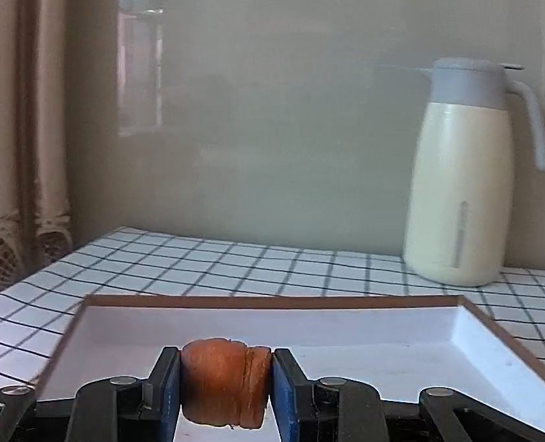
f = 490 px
Which object has the greater depth, the point at x=146, y=11 or the brown wrinkled dried fruit at x=226, y=390? -> The point at x=146, y=11, by depth.
Which object has the greater depth, the point at x=453, y=168 or the point at x=128, y=29? -> The point at x=128, y=29, by depth.
Which object has the greater depth, the point at x=63, y=36 or the point at x=204, y=375? -> The point at x=63, y=36, by depth.
How far off is the point at x=451, y=2 from whoever took this picture? Round it. -> The depth is 24 inches.
Let me know the depth of the point at x=259, y=200. Round it. -> 29 inches or so.
